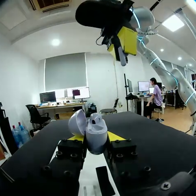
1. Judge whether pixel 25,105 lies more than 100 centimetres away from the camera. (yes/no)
Yes.
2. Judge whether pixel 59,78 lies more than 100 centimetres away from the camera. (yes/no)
Yes.
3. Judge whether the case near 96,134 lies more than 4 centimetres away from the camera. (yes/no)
Yes.
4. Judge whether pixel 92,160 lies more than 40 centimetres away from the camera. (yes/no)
No.
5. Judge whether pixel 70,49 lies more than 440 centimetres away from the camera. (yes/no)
No.
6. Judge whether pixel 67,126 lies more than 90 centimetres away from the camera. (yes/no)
No.
